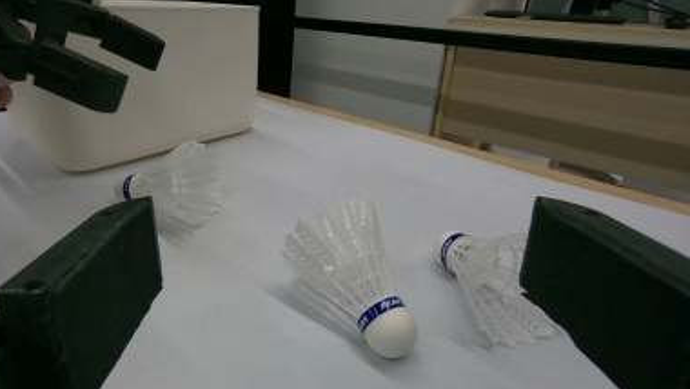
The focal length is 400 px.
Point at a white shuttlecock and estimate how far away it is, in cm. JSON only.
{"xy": [333, 248], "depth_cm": 21.1}
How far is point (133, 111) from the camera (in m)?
0.376
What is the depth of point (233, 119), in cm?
47.2
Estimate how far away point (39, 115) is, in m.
0.340
